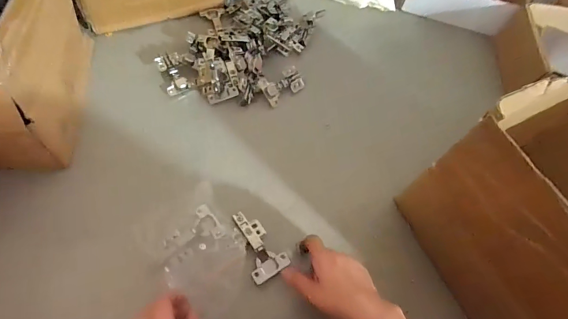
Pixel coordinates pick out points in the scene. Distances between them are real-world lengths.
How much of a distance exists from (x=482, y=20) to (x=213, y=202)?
75.8 cm

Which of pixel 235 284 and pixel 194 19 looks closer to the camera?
pixel 235 284

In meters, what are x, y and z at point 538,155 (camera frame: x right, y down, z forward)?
(0.487, -0.009, 0.711)

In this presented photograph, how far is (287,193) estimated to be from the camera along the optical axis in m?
0.591

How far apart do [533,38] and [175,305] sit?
2.718ft

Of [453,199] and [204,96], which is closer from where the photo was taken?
[453,199]

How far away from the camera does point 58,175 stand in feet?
1.813

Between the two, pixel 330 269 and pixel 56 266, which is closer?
pixel 330 269

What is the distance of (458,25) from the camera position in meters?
0.867

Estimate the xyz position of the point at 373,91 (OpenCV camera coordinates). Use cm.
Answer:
(20.6, -15.9, 81.9)

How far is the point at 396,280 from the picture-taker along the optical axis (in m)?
0.579

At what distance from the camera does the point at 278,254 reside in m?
0.531

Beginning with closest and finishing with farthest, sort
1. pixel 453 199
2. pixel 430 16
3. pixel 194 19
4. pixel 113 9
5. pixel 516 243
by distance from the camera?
pixel 516 243, pixel 453 199, pixel 113 9, pixel 194 19, pixel 430 16

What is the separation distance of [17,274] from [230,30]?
23.54 inches

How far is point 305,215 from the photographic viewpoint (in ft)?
1.866

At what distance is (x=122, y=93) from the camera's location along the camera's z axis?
24.96 inches

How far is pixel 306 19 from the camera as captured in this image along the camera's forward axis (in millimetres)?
804

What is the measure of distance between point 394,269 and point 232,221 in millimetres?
277

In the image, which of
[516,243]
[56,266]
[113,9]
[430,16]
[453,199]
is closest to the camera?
[516,243]

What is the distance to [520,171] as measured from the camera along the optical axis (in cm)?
38.5

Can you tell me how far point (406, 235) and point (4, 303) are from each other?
625mm

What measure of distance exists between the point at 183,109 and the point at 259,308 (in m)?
0.379

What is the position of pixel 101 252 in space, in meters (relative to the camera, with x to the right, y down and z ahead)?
(-0.307, 0.157, 0.556)
